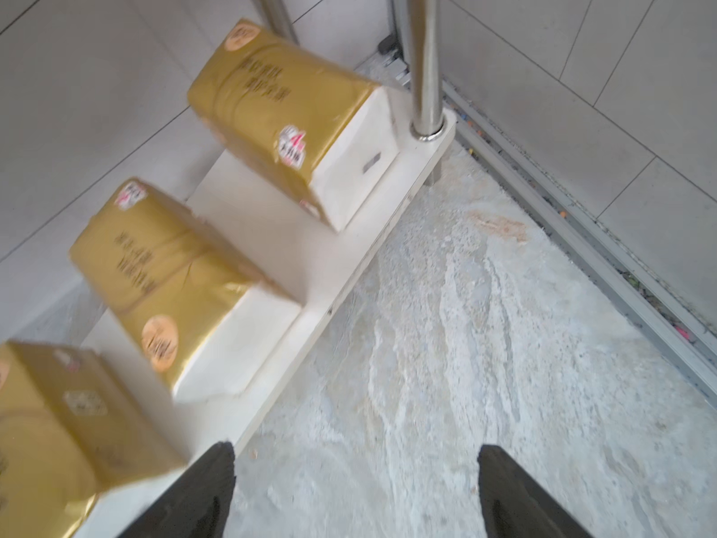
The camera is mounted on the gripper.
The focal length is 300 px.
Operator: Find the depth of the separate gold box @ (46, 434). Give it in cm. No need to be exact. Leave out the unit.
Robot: 19
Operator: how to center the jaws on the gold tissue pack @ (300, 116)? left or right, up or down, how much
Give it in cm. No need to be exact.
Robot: 4 left and 9 up
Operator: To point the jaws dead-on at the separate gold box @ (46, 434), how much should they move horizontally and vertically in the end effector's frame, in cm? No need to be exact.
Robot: 20 left and 8 down
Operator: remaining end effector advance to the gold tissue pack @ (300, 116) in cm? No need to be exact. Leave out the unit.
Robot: 15
